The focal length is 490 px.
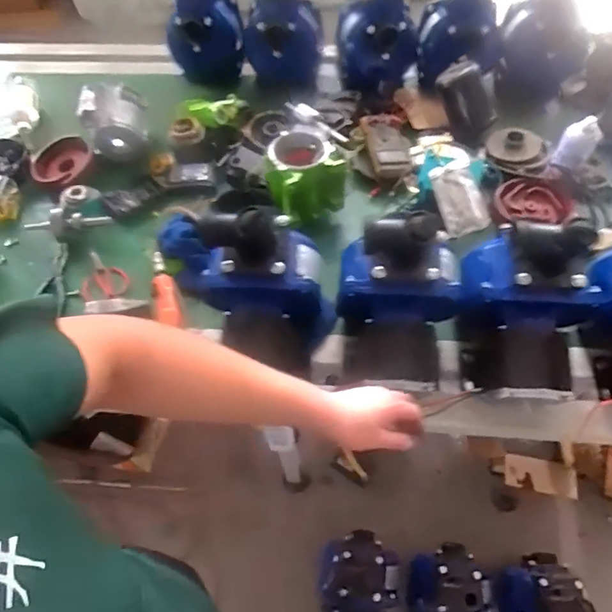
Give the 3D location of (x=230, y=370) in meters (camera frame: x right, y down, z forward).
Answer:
(-0.082, 0.070, 0.533)

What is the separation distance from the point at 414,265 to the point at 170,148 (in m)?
0.78

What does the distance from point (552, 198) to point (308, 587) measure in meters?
1.19

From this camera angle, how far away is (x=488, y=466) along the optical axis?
1469mm

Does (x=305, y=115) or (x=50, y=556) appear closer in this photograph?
(x=50, y=556)

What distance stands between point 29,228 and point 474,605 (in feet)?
4.18

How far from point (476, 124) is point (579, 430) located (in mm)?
728

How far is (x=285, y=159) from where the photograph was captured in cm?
102.1

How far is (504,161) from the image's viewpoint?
1.09 m

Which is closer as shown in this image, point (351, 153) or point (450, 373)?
point (450, 373)

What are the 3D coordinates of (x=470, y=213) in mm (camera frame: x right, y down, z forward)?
(325, -182, 970)

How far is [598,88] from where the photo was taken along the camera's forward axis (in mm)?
1205

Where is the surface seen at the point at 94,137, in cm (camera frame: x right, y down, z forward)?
(-52.6, -41.8, 122.0)

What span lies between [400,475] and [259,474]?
1.440ft

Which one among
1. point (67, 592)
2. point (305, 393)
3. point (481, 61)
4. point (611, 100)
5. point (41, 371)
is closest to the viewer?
point (67, 592)

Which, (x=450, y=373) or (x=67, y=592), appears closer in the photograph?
(x=67, y=592)

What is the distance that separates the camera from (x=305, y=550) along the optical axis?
1447 mm

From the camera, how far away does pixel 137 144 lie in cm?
124.0

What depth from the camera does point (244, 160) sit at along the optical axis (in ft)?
3.79

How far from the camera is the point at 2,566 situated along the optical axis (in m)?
0.23

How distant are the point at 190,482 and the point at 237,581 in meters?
0.32

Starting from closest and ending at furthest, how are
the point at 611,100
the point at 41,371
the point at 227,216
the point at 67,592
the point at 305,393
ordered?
the point at 67,592
the point at 41,371
the point at 305,393
the point at 227,216
the point at 611,100

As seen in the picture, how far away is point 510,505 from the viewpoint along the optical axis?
141.2cm
